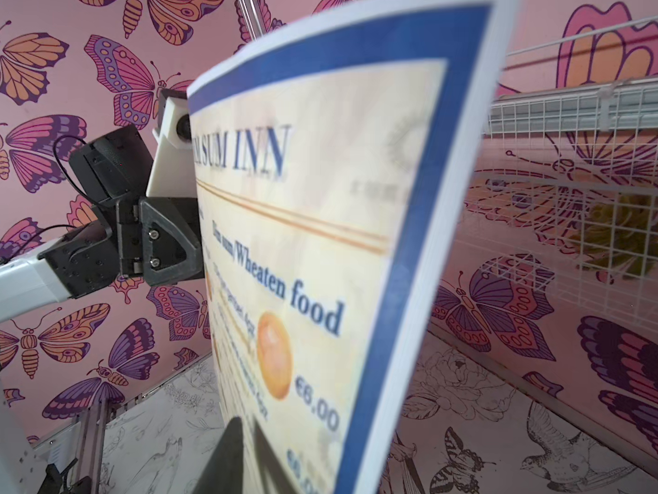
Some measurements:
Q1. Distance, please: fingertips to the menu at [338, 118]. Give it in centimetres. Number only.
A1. 8.5

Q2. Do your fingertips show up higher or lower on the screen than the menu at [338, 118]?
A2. lower

